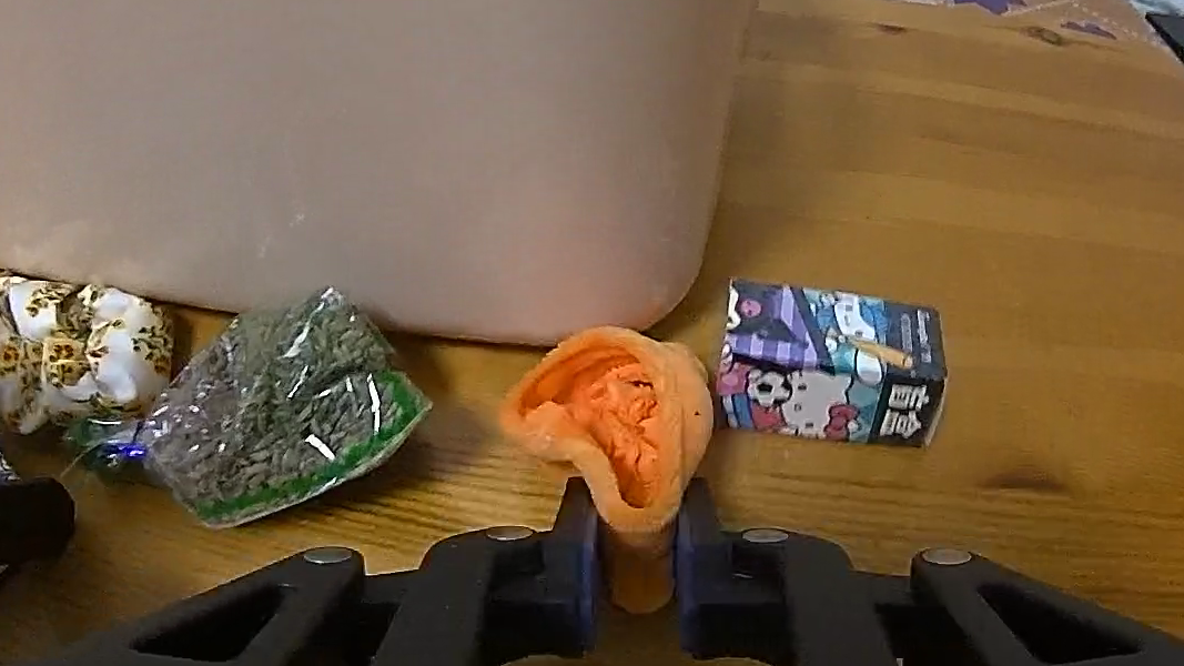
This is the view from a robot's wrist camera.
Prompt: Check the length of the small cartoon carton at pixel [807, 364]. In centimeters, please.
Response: Best guess, 4.9 centimeters.

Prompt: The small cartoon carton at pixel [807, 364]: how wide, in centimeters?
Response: Something like 3.3 centimeters.

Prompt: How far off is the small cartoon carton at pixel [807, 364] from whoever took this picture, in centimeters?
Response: It's roughly 17.2 centimeters from the lens.

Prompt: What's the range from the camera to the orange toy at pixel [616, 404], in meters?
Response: The orange toy at pixel [616, 404] sits about 0.148 meters away.

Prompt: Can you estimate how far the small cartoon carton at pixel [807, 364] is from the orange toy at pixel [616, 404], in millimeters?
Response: That's roughly 47 millimeters.

